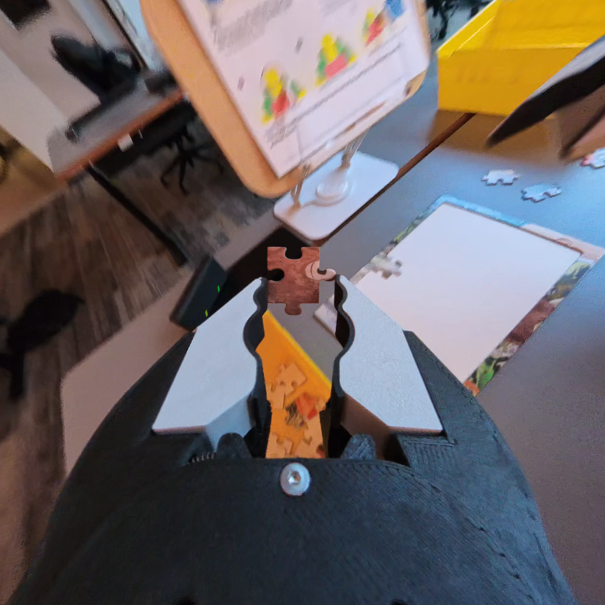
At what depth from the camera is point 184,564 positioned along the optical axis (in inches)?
1.59

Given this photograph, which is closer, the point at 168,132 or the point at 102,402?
the point at 102,402

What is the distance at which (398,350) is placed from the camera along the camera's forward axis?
0.279ft

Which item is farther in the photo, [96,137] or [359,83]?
[96,137]

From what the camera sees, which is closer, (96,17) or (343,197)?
(343,197)

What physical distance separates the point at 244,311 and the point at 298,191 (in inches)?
16.51

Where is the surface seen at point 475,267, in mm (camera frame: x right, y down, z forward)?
(237, -48, 348)

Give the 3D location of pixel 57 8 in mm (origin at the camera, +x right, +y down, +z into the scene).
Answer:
(-2360, -2836, 2445)

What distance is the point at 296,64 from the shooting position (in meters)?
0.307

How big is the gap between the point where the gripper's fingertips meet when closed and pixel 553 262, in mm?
360

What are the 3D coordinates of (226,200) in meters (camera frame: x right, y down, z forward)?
(-0.596, -0.801, 1.987)

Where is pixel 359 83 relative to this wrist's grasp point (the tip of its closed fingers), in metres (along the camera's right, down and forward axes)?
(0.078, -0.282, 0.190)

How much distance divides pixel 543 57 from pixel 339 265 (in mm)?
437

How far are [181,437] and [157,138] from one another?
1585 mm

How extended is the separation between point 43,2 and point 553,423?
14.882ft

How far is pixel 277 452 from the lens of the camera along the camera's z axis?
0.305 meters

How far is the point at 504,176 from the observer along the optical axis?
406 millimetres

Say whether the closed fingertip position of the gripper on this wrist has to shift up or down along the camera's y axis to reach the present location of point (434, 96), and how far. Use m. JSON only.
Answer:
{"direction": "up", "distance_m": 0.455}

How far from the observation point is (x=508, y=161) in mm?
421

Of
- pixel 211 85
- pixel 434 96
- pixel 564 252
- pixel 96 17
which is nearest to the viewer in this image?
pixel 211 85

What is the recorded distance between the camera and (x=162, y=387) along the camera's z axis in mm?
73

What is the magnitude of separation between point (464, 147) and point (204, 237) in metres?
1.709

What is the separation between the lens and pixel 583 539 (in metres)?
0.205

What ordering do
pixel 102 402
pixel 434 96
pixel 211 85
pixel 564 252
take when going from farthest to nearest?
pixel 434 96, pixel 102 402, pixel 564 252, pixel 211 85

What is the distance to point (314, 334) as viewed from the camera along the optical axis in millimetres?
374

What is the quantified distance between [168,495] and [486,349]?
344 mm

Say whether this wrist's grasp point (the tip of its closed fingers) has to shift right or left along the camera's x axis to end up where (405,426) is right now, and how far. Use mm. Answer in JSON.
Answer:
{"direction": "right", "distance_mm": 26}
